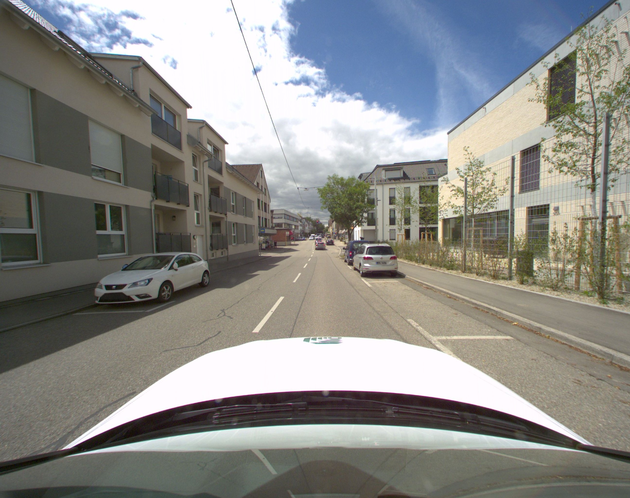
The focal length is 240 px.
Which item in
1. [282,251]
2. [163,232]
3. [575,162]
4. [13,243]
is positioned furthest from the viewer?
[282,251]

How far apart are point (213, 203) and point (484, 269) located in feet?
56.0

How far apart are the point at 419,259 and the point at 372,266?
6019 mm

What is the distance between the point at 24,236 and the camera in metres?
6.66

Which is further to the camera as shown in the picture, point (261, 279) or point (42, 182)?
point (261, 279)

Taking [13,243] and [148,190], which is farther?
[148,190]

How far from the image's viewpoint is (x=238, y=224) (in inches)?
910

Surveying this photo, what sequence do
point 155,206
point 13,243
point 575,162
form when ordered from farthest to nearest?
point 155,206 > point 13,243 > point 575,162

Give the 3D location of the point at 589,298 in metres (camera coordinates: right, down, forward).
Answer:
(6.02, 1.13, 5.26)

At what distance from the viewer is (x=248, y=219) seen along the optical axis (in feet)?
86.8

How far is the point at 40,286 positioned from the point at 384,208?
110ft

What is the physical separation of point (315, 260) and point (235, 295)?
48.8 ft

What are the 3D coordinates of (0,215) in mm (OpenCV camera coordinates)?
(-8169, -809, 6032)

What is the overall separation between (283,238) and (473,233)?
171ft

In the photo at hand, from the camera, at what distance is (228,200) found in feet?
68.6

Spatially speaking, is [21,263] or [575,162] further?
[21,263]

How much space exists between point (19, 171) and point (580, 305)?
1423 centimetres

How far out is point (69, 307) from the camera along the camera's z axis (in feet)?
19.9

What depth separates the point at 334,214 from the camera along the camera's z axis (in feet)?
74.4

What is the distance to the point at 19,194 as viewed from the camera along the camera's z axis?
7974mm

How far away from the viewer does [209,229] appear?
56.8ft

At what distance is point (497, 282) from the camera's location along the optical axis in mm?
7745

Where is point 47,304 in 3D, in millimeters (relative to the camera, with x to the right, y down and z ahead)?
(-7279, 1507, 6317)
